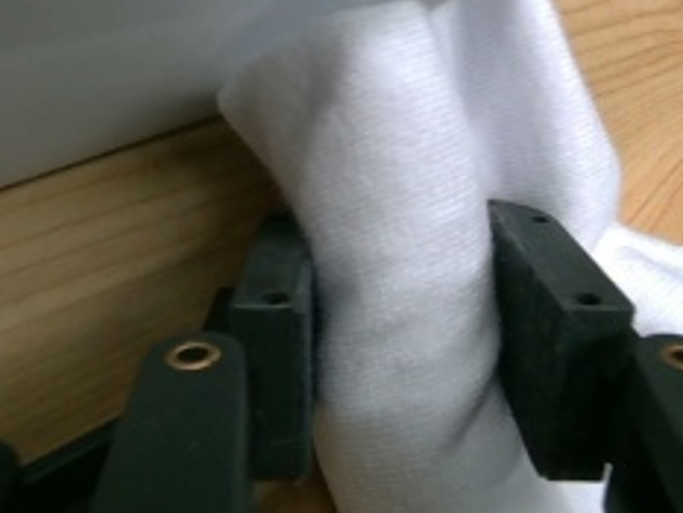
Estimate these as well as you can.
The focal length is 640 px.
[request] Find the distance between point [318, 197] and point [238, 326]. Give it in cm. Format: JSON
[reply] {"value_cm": 2.2}
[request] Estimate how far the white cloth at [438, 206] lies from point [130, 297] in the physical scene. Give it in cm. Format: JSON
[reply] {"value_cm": 7.8}
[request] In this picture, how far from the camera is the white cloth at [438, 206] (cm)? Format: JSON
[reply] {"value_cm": 8.8}
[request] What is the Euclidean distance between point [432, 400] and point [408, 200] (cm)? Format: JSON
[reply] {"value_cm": 2.8}
